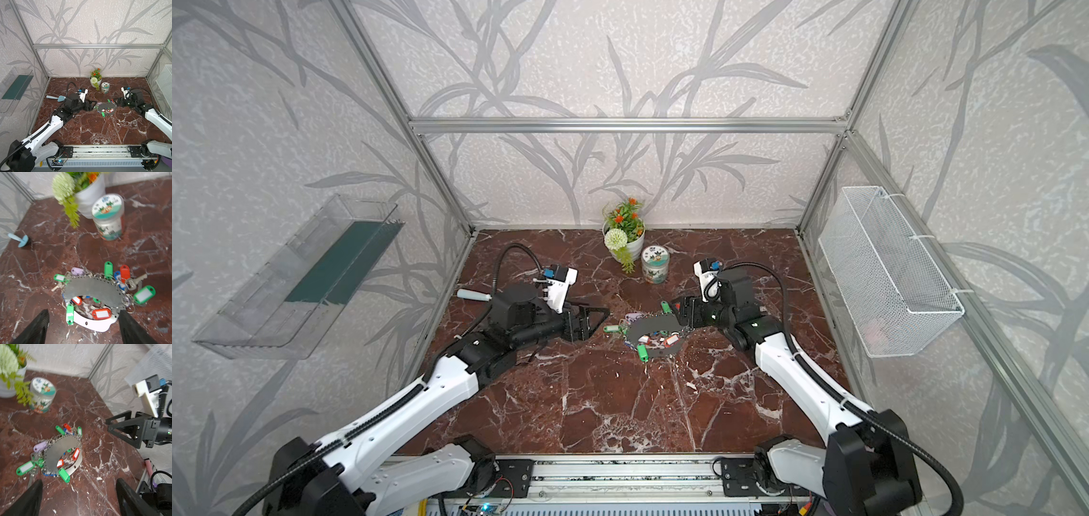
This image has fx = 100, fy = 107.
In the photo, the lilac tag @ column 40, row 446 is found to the left of the gripper.
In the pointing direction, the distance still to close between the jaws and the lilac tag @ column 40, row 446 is 195 mm.
